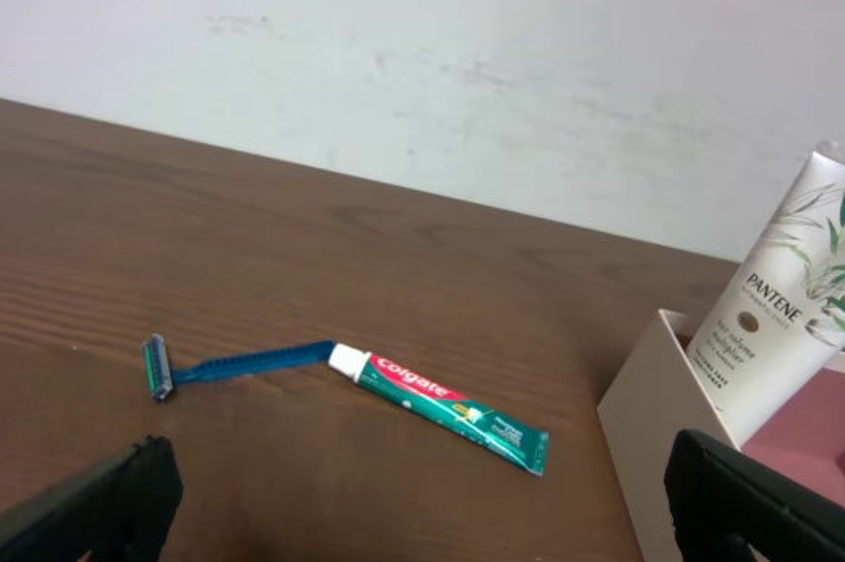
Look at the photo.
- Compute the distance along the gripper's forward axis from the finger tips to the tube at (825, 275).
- Approx. 14.0 cm
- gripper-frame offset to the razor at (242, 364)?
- 10.6 cm left / 11.9 cm down / 19.5 cm forward
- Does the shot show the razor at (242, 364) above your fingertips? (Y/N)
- Y
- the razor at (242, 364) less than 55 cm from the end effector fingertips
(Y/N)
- Y
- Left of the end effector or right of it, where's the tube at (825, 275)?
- Right
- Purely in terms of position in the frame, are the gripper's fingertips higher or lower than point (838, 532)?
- Higher
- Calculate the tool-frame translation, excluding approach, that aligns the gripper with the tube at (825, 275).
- 18.9 cm right / 2.9 cm down
